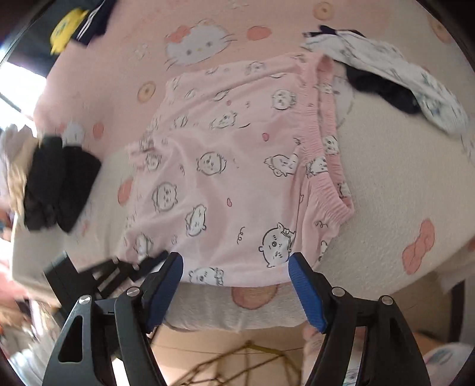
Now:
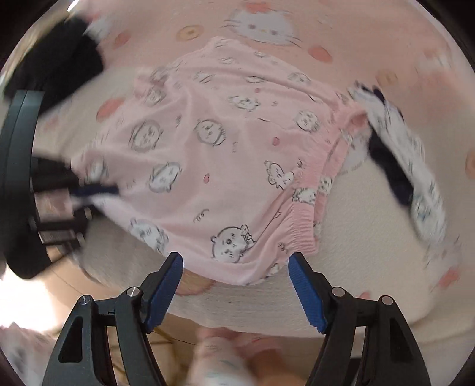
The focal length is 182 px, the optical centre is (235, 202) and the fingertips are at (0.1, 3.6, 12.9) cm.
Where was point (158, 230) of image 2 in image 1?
[212, 269]
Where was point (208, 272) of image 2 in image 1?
[269, 279]
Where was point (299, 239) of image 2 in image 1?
[330, 209]
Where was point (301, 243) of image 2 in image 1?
[334, 211]
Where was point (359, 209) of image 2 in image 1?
[374, 145]
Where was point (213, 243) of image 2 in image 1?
[262, 253]
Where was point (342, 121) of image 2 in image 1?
[311, 78]
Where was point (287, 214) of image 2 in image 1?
[309, 193]
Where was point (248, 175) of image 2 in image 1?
[259, 179]
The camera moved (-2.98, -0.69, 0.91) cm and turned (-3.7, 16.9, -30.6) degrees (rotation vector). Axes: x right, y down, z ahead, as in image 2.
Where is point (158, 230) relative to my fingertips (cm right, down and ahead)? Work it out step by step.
Match in image 1: (212, 269)
Lens distortion: too large to triangulate
Estimated depth ≈ 16.4 cm
Right of the camera ≈ -7.5 cm
Down from the camera ≈ 2.8 cm
Offset = (right, down, depth) - fingertips = (-7.5, 2.8, 16.4) - (0.1, 3.6, 12.9) = (-7.6, -0.8, 3.5) cm
If I closed now, would that point be between the fingertips? no
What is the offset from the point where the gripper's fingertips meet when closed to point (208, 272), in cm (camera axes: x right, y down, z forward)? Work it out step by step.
Match in image 1: (269, 279)
Lens distortion: small
Corrected for the turn = (269, 279) rotated by (3.7, -16.9, 30.6) degrees = (176, 260)
Disparity in x = 176 - 208 = -32 px
Pixels from centre = 176 - 235 = -59 px
Depth = (focal length × move right - pixels from centre × move ahead) / disparity = (182 × (-2.98) - (-59) × 0.91) / (-32) = (-542.36 - (-53.69)) / (-32) = -488.67 / (-32) = 15.3 cm
Right of the camera ≈ -2.4 cm
Down from the camera ≈ 6.2 cm
Offset = (right, down, depth) - fingertips = (-2.4, 6.2, 15.3) - (0.1, 3.6, 12.9) = (-2.5, 2.6, 2.4) cm
If I closed now, would that point be between the fingertips? no
